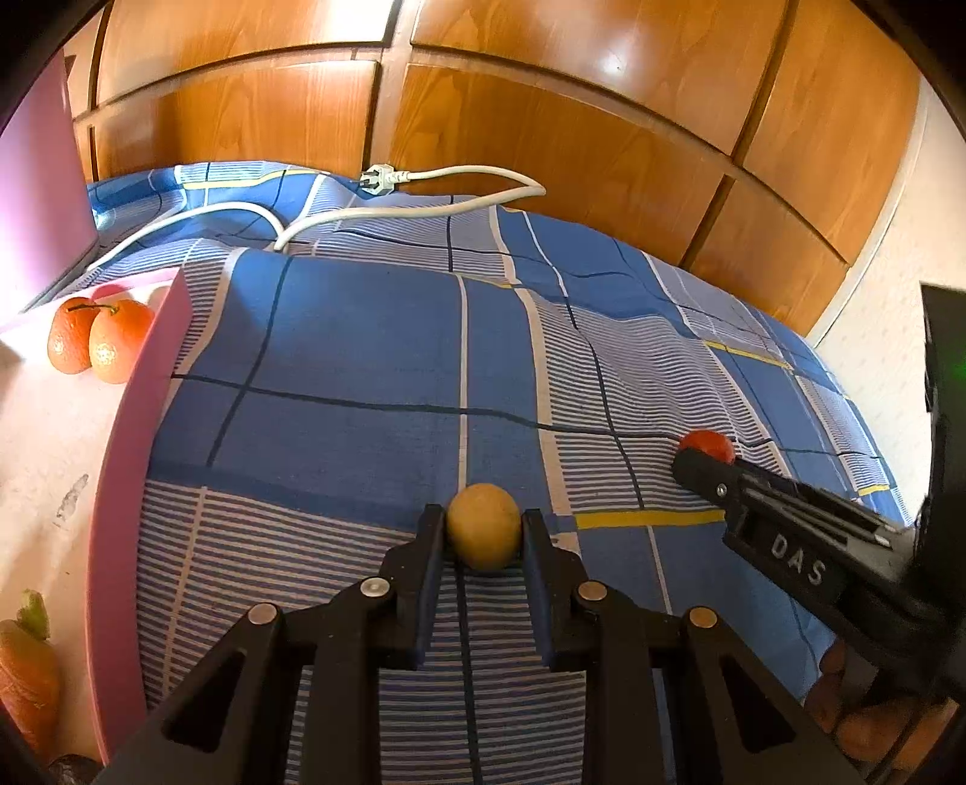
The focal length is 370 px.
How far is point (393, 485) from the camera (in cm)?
12.8
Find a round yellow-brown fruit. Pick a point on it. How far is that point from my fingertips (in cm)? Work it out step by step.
Where the fingertips would meet: at (478, 517), depth ≈ 13.1 cm
Round yellow-brown fruit: at (483, 534), depth ≈ 10.8 cm
Forward = object depth - fingertip depth = 10.8 - 13.1 = -2.3 cm
Right of the fingertips ≈ 0.1 cm
Down from the fingertips ≈ -0.1 cm
Straight-line distance = √(forward² + right² + down²) = √((-2.3)² + 0.1² + (-0.1)²) = 2.3 cm
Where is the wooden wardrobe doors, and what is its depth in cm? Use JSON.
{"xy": [543, 121], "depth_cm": 26.5}
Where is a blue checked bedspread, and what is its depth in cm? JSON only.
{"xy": [361, 337], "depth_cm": 16.4}
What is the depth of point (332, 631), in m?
0.063
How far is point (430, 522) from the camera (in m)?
0.110
